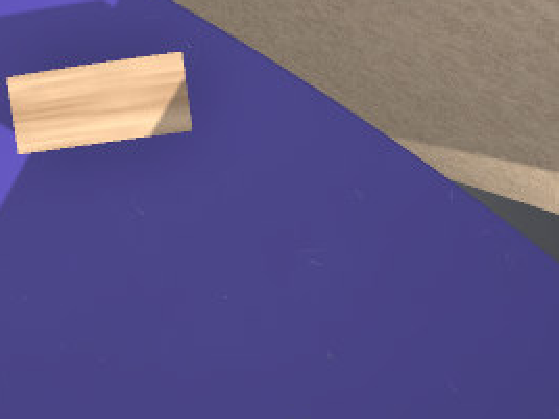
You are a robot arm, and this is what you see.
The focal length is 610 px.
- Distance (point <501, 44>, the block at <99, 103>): 10.0 in.
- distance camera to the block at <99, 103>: 11.3 in.
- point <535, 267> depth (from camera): 16.2 in.
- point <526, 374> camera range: 16.9 in.
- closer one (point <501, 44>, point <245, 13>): Point <501, 44>.
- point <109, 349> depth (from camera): 14.2 in.
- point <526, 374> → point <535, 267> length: 3.2 in.
